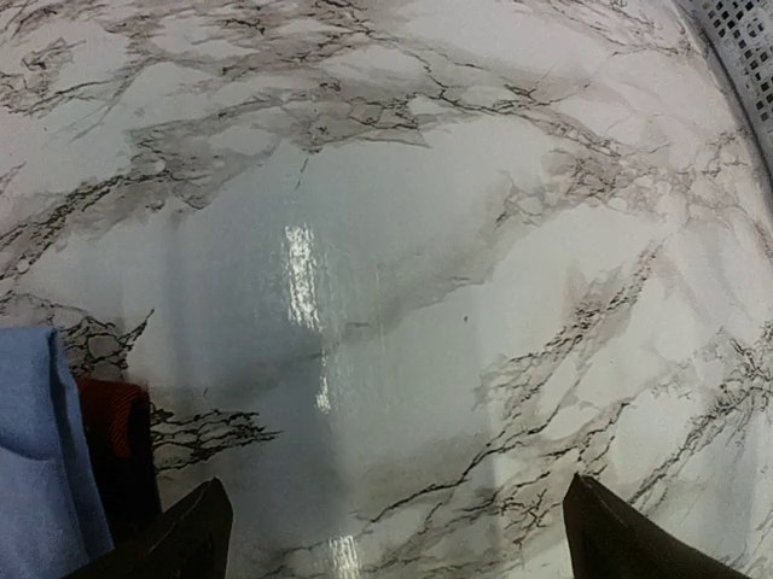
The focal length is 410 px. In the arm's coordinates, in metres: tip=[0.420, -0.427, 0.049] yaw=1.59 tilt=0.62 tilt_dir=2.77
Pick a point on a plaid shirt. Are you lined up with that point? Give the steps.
Plaid shirt: at (110, 411)
Spot straight below the gripper: (368, 468)
Gap right in the picture ≈ -0.081 m
Gap up in the picture ≈ 0.022 m
Picture right, in the arm's axes = (cos(yaw), sin(yaw)) = (cos(1.59), sin(1.59)) = (-0.019, 1.000)
Picture up, in the arm's axes = (-sin(yaw), cos(yaw)) = (-1.000, -0.019)
Move = gap right * picture right + gap up * picture up = -0.081 * (-0.019, 1.000) + 0.022 * (-1.000, -0.019) = (-0.020, -0.081) m
Goal = tip + move = (0.420, -0.427) + (-0.020, -0.081) = (0.400, -0.508) m
Length of the move = sqrt((-0.020)^2 + (-0.081)^2) = 0.083 m
Lined up (within 0.02 m)? 0.083 >= 0.02, so no
